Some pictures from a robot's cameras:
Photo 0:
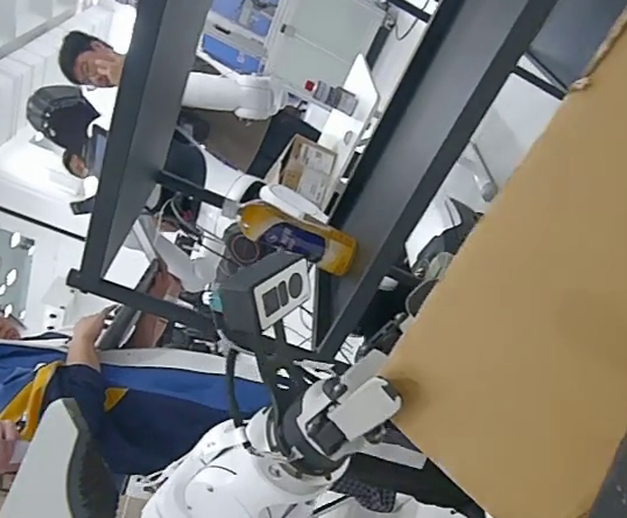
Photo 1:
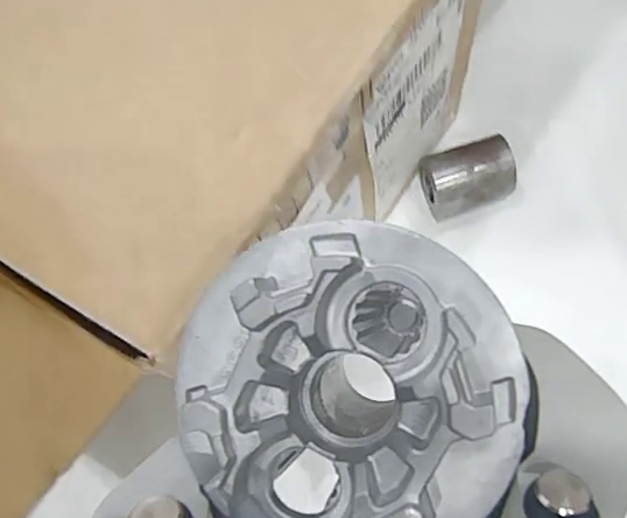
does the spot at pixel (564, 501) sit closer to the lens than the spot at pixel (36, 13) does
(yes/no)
Yes

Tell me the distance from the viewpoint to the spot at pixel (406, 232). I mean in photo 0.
Approximately 0.684 m

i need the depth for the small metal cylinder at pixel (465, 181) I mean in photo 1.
Approximately 0.335 m

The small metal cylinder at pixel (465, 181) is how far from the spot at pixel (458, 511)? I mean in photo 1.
Approximately 0.274 m

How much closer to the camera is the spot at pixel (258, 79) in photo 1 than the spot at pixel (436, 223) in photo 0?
1.190 m

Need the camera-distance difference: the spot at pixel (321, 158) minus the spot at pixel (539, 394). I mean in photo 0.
Approximately 1.391 m

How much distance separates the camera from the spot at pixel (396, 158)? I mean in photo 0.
Approximately 0.777 m

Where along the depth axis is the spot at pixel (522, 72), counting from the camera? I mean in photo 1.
Approximately 0.382 m

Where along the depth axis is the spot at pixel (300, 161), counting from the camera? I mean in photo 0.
Approximately 1.614 m

